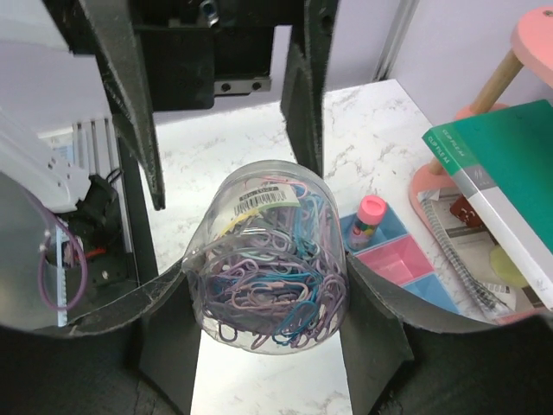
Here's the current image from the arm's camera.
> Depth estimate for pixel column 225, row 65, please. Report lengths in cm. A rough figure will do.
21 centimeters
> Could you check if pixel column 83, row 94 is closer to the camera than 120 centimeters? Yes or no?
Yes
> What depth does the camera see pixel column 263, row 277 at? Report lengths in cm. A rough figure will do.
11 centimeters
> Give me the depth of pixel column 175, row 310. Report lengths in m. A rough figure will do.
0.09 meters
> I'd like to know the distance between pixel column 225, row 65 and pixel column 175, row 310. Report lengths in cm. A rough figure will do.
16 centimeters
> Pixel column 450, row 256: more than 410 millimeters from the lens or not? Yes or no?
Yes
